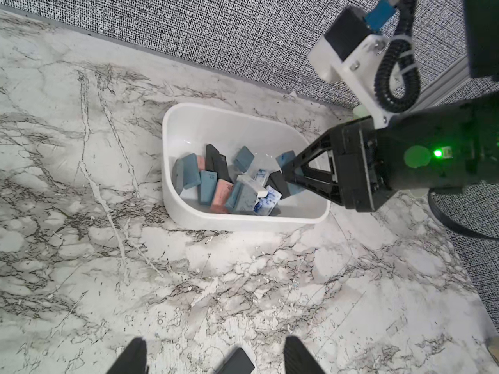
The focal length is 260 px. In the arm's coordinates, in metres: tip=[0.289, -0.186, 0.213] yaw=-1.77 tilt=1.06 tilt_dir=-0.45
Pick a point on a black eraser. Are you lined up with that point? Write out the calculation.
Black eraser: at (233, 373)
Where the gripper would land if it went straight down: (128, 360)
Offset right in the picture ≈ 0.110 m
Offset up in the picture ≈ -0.010 m
Picture right, in the arm's axes = (cos(yaw), sin(yaw)) = (cos(-1.77), sin(-1.77)) = (-0.198, -0.980)
Picture up, in the arm's axes = (-sin(yaw), cos(yaw)) = (0.980, -0.198)
Move = offset right × picture right + offset up × picture up = 0.110 × (-0.198, -0.980) + (-0.010) × (0.980, -0.198) = (-0.032, -0.106) m
Goal = tip + move = (0.289, -0.186) + (-0.032, -0.106) = (0.257, -0.292) m
Distance to move = √((-0.032)² + (-0.106)²) = 0.111 m
Lined up (within 0.02 m)? 0.111 ≥ 0.02, so no
